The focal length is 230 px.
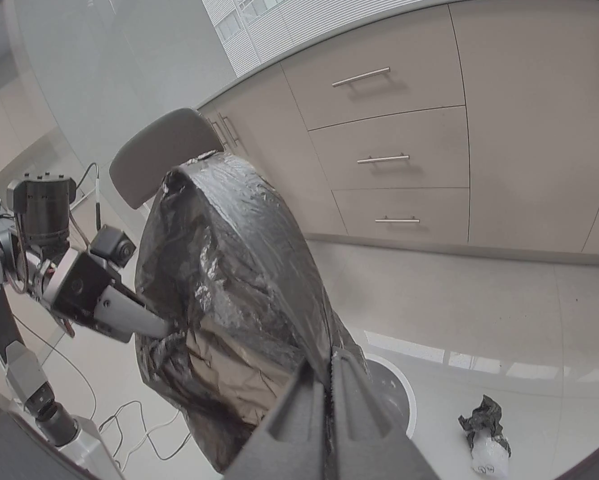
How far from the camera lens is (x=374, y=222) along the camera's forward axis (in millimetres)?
798

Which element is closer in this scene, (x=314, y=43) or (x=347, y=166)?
(x=314, y=43)

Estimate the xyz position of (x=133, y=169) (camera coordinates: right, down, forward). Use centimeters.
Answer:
(-55.4, -22.2, 66.6)

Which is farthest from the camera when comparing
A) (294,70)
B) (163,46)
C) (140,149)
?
(163,46)

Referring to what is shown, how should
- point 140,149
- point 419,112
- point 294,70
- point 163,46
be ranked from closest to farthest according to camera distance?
point 419,112, point 294,70, point 140,149, point 163,46

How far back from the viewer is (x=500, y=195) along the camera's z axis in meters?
0.47

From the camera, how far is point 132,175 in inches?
26.42

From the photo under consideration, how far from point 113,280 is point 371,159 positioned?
2.060ft

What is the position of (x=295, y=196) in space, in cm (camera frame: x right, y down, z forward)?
(-1.8, -17.6, 93.0)

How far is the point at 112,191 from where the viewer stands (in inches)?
34.97

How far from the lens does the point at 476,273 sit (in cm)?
66.0

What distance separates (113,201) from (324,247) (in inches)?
39.73

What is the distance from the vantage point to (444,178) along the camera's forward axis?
53.5cm

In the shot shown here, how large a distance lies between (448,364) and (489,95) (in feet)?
2.21

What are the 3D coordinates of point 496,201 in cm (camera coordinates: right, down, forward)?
(52.1, -9.7, 48.3)

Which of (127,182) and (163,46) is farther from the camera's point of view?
(163,46)

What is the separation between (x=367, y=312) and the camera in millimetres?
766

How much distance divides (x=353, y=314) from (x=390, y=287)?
0.17m

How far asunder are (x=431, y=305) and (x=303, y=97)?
75.1 cm

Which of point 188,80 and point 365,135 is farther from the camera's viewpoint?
point 188,80

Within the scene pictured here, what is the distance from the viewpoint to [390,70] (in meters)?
0.42

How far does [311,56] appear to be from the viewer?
490 mm

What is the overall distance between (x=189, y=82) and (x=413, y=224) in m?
1.32
